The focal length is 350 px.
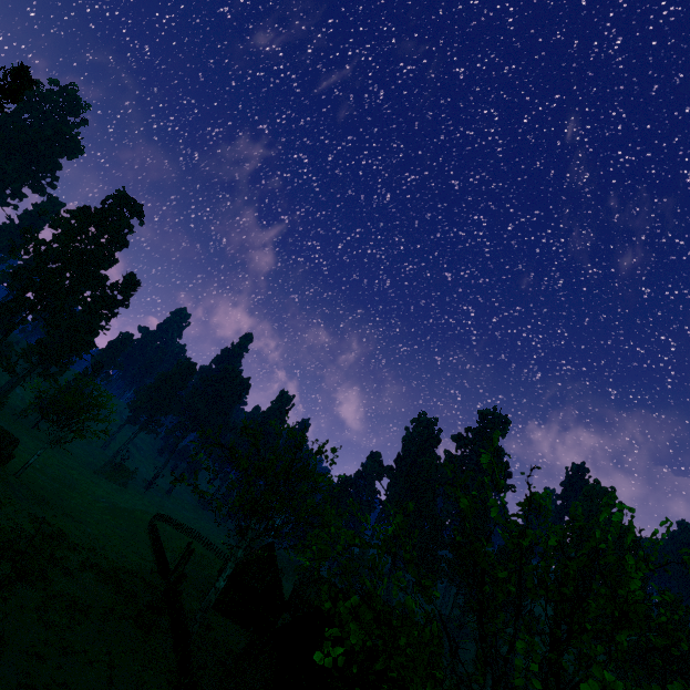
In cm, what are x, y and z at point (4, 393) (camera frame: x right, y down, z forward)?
(-5783, 821, 5940)

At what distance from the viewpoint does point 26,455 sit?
45.9 metres

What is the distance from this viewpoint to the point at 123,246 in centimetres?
6856

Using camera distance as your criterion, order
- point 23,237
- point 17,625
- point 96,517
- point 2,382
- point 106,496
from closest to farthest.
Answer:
point 17,625 → point 96,517 → point 106,496 → point 23,237 → point 2,382

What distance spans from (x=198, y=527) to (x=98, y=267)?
56.4 m

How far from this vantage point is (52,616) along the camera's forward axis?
1939 cm

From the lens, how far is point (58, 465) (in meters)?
53.7

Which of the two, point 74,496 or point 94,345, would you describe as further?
point 94,345

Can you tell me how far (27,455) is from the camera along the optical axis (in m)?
46.4

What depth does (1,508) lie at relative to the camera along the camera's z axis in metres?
25.5

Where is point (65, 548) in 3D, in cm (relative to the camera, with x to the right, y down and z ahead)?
(-2112, 1535, 2654)

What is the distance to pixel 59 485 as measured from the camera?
4515 centimetres

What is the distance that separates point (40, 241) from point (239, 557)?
6812 cm

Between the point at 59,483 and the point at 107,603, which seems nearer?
the point at 107,603

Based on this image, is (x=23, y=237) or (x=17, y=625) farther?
(x=23, y=237)

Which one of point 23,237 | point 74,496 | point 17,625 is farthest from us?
point 23,237

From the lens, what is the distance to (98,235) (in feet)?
215

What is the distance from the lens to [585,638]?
661cm

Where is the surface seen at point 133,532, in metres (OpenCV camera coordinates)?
(-25.77, 22.67, 42.79)

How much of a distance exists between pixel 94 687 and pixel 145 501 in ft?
205

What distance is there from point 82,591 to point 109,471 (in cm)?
5747

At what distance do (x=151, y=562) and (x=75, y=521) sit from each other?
878 cm

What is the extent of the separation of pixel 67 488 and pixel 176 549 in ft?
56.1
